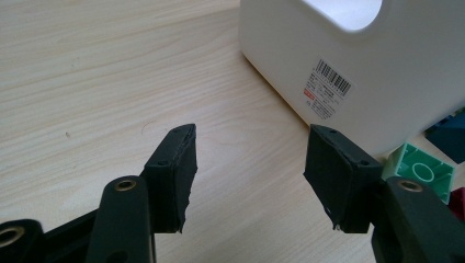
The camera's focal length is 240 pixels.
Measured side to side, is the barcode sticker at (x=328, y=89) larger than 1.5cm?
yep
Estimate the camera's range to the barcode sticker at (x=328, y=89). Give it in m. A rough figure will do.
0.14m
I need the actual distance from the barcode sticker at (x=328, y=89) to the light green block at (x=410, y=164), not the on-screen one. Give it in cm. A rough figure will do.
8cm
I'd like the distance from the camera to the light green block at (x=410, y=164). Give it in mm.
160mm
